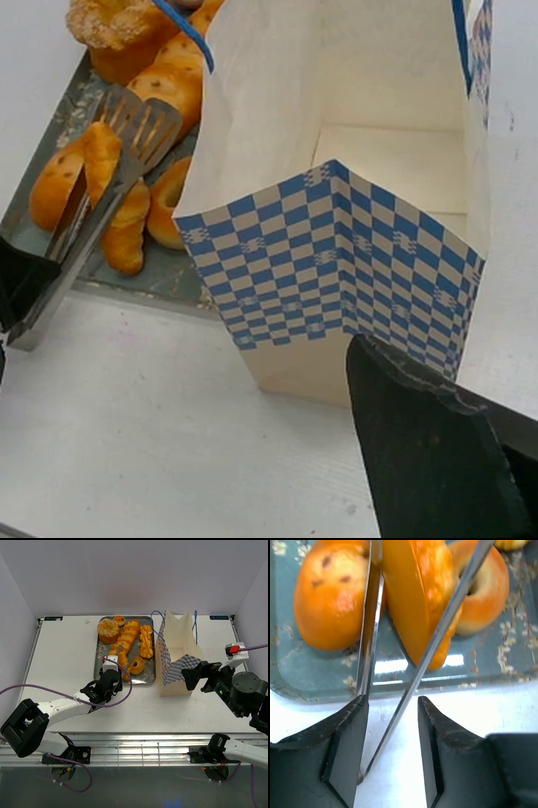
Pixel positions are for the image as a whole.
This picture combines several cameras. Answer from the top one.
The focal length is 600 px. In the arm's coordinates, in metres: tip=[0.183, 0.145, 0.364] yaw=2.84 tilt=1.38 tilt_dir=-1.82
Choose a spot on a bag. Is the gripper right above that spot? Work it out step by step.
Bag: at (349, 273)
Where the gripper would land: (327, 515)
Offset right in the picture ≈ 0.042 m
Offset up in the picture ≈ 0.103 m
Picture right, in the arm's axes = (cos(yaw), sin(yaw)) = (cos(2.84), sin(2.84)) = (-0.955, 0.297)
Picture up, in the arm's axes = (-sin(yaw), cos(yaw)) = (-0.297, -0.955)
Move = offset right × picture right + offset up × picture up = 0.042 × (-0.955, 0.297) + 0.103 × (-0.297, -0.955) = (-0.071, -0.086) m
New position = tip + move = (0.183, 0.145) + (-0.071, -0.086) = (0.112, 0.059) m
Length of the move = √((-0.071)² + (-0.086)²) = 0.112 m
Lined up (within 0.02 m)? 0.112 ≥ 0.02, so no
